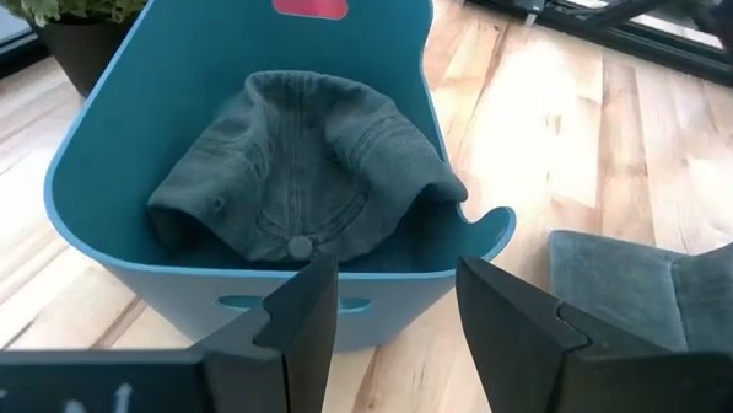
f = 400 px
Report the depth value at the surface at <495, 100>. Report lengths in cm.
Around 45.1 centimeters.
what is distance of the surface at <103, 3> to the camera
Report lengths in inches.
It's roughly 10.4 inches from the lens.
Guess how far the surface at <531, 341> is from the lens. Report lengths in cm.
That's 6.8 centimeters.
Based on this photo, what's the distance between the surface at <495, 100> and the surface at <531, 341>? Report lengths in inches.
Straight line: 16.8 inches.
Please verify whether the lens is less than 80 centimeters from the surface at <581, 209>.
Yes.
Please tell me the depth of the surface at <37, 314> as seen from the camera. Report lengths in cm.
I'd say 22.7 centimeters.
